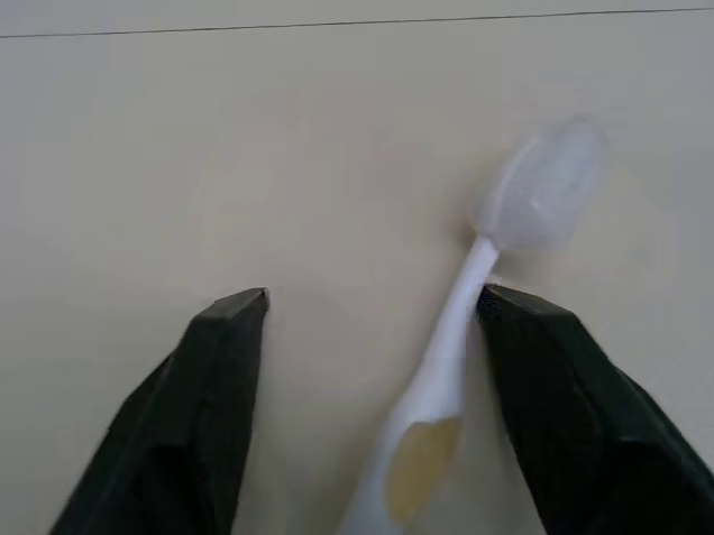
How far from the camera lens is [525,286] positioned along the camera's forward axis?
10.1 centimetres

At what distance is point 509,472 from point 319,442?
36 millimetres

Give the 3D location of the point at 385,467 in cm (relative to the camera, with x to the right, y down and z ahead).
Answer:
(0.5, 3.5, 7.7)

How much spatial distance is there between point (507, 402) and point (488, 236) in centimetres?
3.6

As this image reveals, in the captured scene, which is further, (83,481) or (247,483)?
(247,483)

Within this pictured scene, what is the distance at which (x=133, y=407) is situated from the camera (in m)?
0.063

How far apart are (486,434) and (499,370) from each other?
0.013 meters

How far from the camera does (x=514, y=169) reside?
96 mm

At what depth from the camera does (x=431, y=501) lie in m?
0.080

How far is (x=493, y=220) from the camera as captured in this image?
96mm

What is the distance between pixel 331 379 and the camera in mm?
91

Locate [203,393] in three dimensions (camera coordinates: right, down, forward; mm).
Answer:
(-21, 17, 61)

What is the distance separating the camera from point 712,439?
0.294ft

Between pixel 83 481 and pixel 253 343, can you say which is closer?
pixel 83 481

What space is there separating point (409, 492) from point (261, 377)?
36 millimetres

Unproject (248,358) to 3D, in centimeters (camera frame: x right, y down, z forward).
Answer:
(-1.9, 1.6, 7.9)

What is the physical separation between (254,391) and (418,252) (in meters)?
0.048

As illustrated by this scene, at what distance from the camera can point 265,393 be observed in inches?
3.55

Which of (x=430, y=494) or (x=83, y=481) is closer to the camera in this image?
(x=83, y=481)

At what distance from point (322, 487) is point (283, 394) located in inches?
0.76

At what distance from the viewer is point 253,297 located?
90mm
